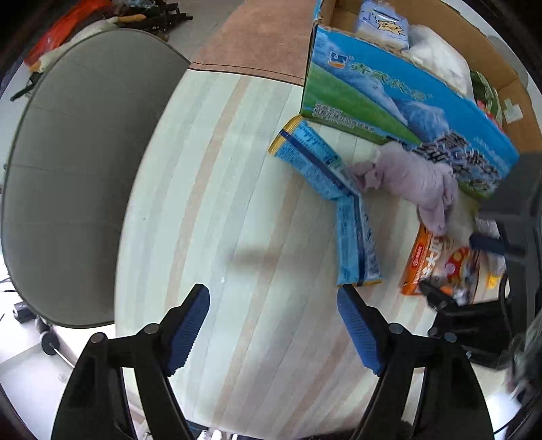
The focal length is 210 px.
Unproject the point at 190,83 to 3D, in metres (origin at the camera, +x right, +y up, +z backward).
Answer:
(-0.096, 0.170, -0.183)

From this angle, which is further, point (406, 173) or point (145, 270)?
point (145, 270)

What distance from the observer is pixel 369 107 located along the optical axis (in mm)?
126

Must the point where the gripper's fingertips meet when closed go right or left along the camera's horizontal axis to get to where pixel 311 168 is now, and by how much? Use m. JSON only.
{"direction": "right", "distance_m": 0.029}

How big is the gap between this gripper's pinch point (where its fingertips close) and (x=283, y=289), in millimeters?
55

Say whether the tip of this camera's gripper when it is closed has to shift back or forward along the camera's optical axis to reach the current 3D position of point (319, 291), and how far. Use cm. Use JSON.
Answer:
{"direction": "forward", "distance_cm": 5.0}

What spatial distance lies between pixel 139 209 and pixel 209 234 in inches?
3.36

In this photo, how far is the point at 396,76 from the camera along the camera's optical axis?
3.19 inches

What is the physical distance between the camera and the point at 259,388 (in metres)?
0.180

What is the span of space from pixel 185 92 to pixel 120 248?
0.190m

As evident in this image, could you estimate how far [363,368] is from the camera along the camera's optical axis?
0.590ft

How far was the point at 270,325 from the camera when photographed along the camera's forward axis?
0.181 m

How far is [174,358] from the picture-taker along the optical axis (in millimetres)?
61

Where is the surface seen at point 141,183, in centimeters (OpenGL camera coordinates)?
(-13.9, 4.8, -18.4)

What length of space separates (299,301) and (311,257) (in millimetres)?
42

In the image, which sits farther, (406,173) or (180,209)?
(180,209)

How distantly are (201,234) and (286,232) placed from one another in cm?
7.8

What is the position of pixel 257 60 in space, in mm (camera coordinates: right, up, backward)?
(-17, 196, -181)

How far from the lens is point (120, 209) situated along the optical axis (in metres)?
0.198

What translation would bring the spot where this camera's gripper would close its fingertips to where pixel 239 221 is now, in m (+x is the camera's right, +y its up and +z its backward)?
(-0.029, 0.042, -0.051)

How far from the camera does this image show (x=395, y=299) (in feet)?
0.585

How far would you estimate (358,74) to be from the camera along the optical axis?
3.72 inches

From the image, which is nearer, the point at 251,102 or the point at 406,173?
the point at 406,173

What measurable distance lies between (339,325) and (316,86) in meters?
0.209

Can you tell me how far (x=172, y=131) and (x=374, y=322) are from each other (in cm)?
23.3
